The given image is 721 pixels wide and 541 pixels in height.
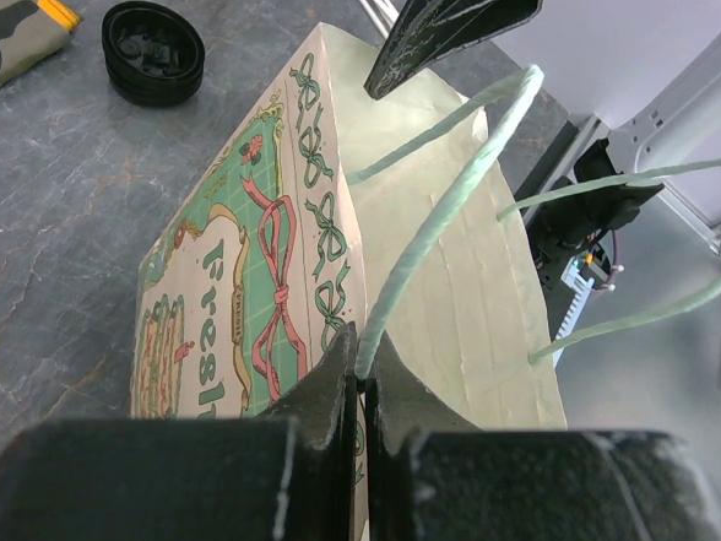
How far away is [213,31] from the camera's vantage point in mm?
563

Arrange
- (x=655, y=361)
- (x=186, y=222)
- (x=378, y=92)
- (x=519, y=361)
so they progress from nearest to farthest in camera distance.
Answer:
(x=378, y=92) → (x=519, y=361) → (x=186, y=222) → (x=655, y=361)

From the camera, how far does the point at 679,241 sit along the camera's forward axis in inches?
30.00

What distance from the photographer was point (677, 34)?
68.4cm

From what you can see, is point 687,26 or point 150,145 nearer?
point 150,145

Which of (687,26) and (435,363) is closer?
(435,363)

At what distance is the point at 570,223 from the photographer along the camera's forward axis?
58.8cm

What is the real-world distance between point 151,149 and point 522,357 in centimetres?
39.4

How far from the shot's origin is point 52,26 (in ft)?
1.469

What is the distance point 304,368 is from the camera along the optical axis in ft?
0.538

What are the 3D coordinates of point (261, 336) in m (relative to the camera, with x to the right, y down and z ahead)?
(-0.039, 0.026, 0.191)

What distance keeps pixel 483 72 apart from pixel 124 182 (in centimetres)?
55.9

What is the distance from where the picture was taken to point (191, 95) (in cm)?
49.3

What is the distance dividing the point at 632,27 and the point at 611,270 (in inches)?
14.65

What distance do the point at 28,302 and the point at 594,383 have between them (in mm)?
573

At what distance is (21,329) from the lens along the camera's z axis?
1.178 feet

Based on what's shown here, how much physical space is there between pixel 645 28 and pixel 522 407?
71.2 centimetres

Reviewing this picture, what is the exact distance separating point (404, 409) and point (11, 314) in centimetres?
38.7

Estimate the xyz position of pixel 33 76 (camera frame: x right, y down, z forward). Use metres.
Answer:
(-0.305, -0.181, 0.450)

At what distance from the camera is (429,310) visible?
279mm

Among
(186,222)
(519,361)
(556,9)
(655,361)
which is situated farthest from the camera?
(556,9)

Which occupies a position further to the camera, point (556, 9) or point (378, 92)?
point (556, 9)

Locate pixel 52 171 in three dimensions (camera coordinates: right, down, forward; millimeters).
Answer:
(-269, -87, 419)
